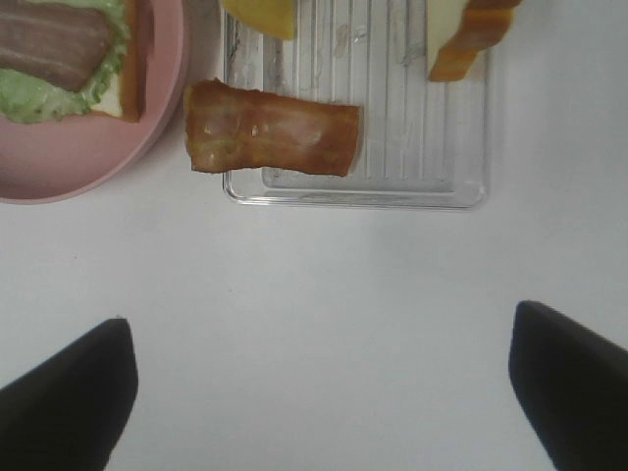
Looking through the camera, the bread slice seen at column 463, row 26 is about 7.7 in away.
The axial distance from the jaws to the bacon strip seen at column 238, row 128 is 6.0 in.
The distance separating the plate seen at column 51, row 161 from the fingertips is 10.5 in.
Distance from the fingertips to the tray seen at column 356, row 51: 8.5 in.
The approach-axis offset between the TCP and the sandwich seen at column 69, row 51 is 8.1 in.
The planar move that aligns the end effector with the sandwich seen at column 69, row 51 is 5.4 in left and 2.3 in up.
